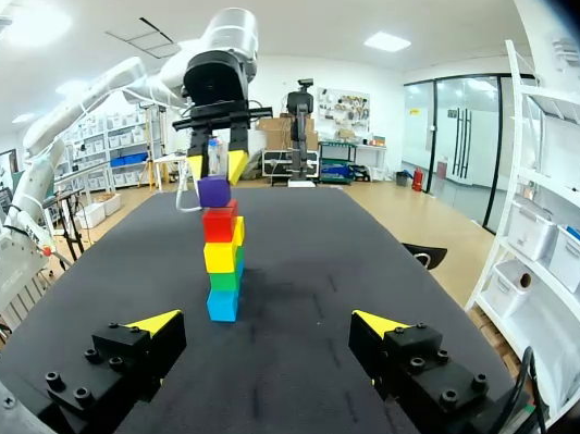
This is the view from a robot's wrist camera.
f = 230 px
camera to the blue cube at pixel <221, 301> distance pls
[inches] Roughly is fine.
10 inches
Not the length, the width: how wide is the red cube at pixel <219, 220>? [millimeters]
35 millimeters
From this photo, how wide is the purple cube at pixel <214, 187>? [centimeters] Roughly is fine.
3 centimeters
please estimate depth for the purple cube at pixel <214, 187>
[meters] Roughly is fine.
0.23 meters
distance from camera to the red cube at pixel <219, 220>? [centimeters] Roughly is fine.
23 centimeters
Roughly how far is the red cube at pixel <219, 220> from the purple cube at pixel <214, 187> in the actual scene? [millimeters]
35 millimeters
